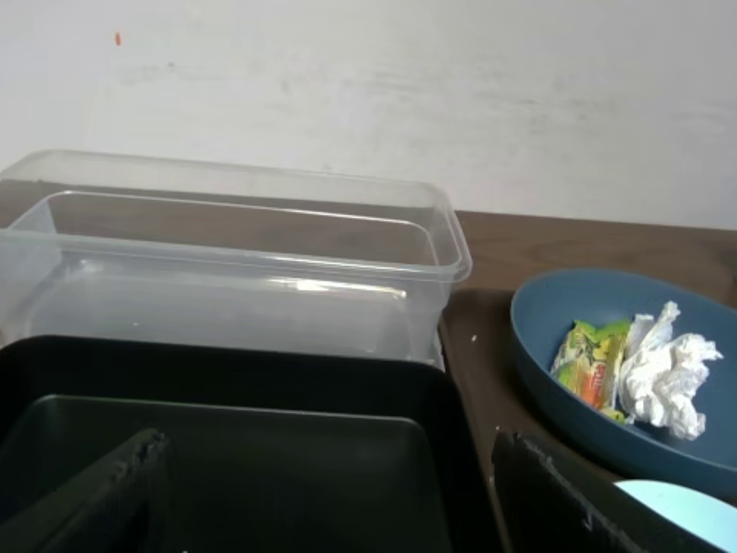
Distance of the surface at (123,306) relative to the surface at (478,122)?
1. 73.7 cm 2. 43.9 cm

2

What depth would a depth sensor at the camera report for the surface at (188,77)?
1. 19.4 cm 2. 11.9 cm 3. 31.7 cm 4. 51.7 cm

4

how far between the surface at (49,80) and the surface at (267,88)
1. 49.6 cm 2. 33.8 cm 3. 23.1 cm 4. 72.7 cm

3

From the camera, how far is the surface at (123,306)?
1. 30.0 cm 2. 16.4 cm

1

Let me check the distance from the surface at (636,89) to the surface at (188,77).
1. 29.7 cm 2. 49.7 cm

2

